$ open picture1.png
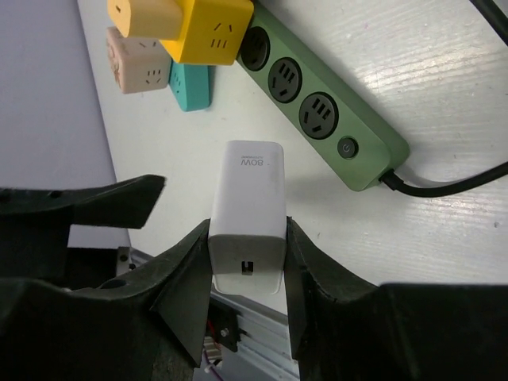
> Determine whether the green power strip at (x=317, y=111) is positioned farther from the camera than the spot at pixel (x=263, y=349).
nope
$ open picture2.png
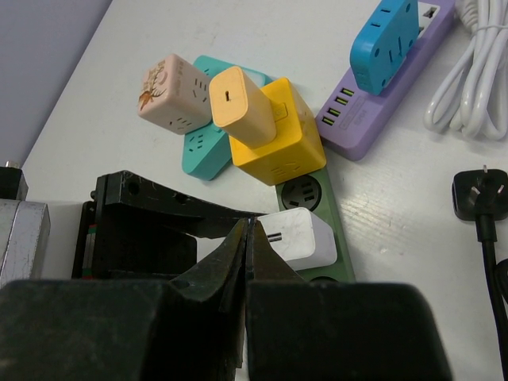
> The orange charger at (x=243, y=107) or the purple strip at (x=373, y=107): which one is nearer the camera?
orange charger
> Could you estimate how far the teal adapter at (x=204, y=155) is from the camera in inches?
12.9
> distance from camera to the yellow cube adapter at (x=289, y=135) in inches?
8.8
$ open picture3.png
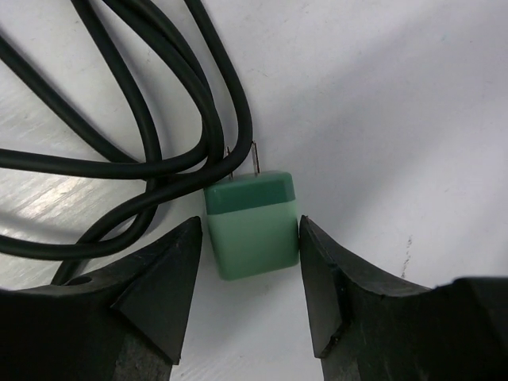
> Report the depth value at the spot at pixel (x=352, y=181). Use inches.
7.0
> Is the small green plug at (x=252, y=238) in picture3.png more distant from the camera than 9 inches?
nope
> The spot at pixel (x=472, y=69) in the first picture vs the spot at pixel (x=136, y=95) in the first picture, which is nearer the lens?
spot at pixel (x=472, y=69) in the first picture
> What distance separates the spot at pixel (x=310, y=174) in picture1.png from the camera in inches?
11.8
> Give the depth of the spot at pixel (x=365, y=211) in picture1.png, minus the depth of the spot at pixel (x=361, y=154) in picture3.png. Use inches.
3.4
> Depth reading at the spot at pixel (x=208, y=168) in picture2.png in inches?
13.5
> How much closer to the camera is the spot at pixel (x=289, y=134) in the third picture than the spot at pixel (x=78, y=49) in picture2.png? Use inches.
16.2
